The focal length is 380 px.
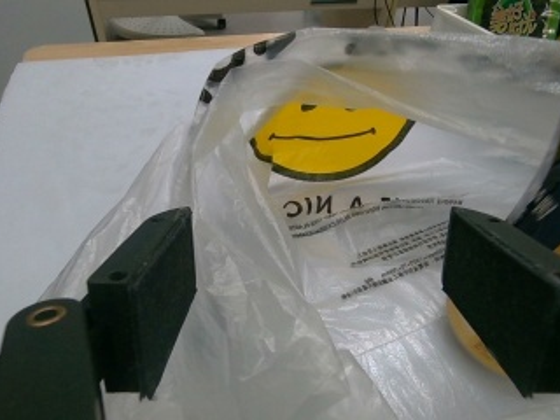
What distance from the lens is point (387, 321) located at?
0.199 meters

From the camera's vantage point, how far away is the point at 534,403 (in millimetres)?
172

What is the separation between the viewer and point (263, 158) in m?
0.242

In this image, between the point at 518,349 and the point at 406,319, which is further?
the point at 406,319

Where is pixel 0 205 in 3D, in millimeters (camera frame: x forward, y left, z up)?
(234, 174, 3)

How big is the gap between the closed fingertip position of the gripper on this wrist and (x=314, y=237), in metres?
0.122

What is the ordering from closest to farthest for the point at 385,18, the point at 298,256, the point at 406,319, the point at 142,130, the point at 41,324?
the point at 41,324, the point at 406,319, the point at 298,256, the point at 142,130, the point at 385,18

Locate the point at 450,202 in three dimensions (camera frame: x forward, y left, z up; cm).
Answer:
(26.6, -12.0, 0.6)

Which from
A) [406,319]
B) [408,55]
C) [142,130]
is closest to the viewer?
[408,55]

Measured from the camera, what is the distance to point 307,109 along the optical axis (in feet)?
0.764

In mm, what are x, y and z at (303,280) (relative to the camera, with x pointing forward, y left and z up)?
(210, -13, -39)

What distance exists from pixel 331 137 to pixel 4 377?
0.222 m

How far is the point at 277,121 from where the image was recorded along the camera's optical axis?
0.771 ft

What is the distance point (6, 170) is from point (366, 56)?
247mm

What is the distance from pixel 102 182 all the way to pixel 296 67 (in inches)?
6.29

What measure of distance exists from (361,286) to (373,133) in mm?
103

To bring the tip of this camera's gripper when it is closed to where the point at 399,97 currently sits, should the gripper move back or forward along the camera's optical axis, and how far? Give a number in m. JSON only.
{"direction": "forward", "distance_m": 0.079}

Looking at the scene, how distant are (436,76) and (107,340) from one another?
181mm

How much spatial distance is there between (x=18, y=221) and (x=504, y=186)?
0.327m

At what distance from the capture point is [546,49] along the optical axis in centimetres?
17.5

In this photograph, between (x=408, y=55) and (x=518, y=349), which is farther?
(x=408, y=55)

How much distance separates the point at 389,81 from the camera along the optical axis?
7.28 inches

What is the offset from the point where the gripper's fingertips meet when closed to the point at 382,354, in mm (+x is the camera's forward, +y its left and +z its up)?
(72, -40, -64)

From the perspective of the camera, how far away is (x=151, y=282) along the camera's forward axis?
72 mm

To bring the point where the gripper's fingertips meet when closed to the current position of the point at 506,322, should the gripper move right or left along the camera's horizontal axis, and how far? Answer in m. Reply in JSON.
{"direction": "right", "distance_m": 0.034}

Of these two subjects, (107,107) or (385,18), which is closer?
(107,107)

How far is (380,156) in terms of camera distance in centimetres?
26.4
